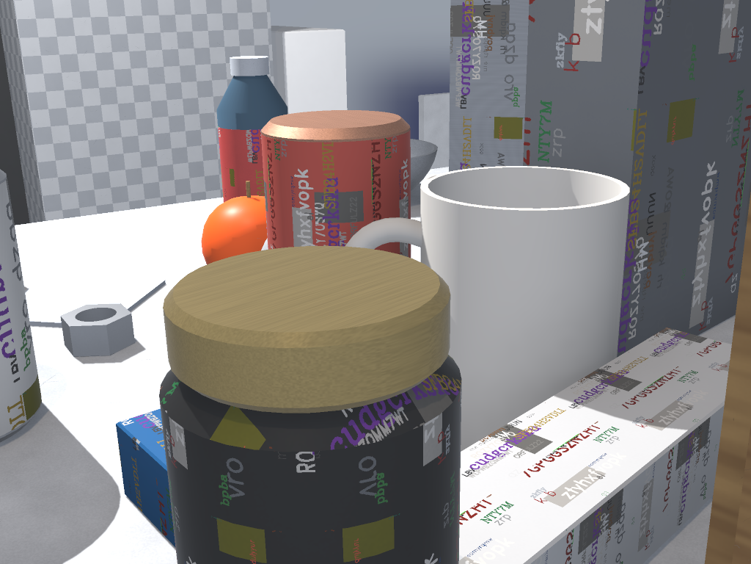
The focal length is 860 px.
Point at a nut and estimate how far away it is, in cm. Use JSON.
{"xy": [97, 333], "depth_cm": 43.6}
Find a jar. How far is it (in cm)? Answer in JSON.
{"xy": [312, 410], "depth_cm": 14.6}
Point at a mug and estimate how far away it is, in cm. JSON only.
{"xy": [520, 280], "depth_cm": 31.0}
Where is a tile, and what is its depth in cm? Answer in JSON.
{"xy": [82, 292], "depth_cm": 52.8}
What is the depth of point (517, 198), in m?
0.38
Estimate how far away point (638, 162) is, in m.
0.37
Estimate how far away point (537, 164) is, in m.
0.40
